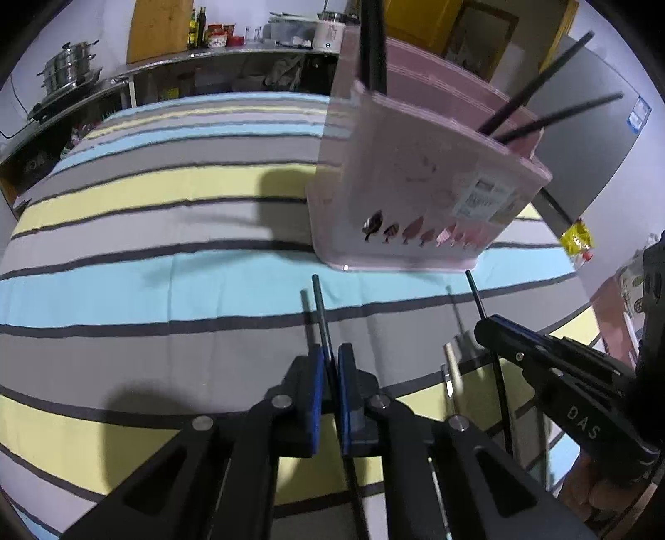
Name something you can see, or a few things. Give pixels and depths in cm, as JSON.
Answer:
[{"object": "black chopstick", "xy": [321, 308], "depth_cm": 13.9}]

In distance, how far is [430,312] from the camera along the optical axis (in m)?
0.163

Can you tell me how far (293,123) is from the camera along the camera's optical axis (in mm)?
267

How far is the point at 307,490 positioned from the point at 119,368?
118mm

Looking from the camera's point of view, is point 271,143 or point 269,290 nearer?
point 269,290

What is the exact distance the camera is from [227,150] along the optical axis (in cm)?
21.1

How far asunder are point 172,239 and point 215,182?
6.7 centimetres

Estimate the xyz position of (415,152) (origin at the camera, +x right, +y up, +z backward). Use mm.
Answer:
(39, 60, -100)

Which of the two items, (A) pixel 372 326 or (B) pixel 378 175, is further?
(A) pixel 372 326

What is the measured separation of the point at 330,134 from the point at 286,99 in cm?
31.5

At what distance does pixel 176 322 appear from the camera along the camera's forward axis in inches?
4.82

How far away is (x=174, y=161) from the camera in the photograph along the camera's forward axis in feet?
0.620

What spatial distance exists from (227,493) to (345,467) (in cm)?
8.3

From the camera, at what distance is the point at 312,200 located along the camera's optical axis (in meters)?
0.187

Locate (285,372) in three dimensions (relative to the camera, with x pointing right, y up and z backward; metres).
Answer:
(-0.022, -0.044, -0.125)

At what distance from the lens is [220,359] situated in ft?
0.391

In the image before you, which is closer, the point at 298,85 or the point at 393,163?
the point at 393,163

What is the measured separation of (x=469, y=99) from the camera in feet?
0.358
